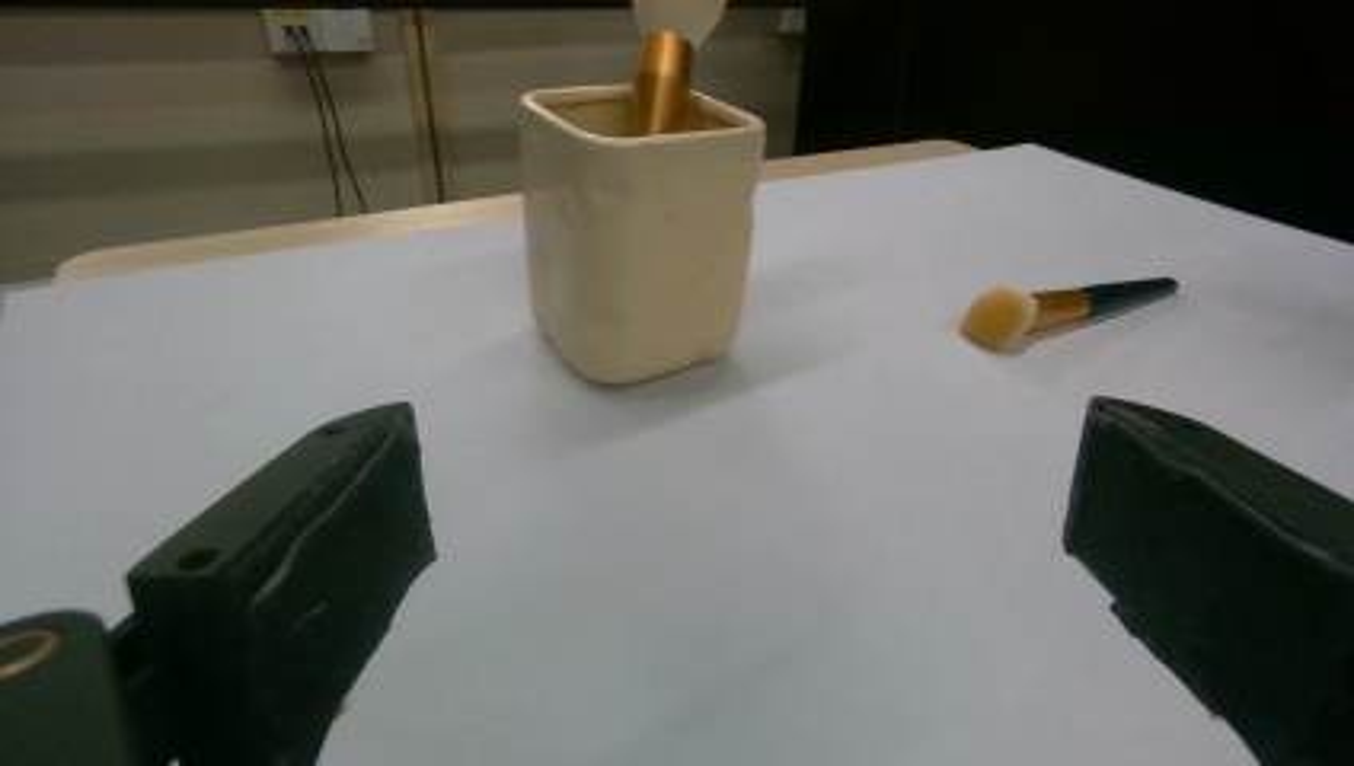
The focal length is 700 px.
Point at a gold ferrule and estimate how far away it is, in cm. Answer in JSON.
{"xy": [659, 87], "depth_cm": 29.2}
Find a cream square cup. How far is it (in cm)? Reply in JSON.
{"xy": [637, 199], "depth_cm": 25.0}
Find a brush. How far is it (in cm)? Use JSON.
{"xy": [1007, 314], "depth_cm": 34.7}
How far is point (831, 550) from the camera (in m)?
0.24
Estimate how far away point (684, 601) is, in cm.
21.4
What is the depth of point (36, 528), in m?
0.22
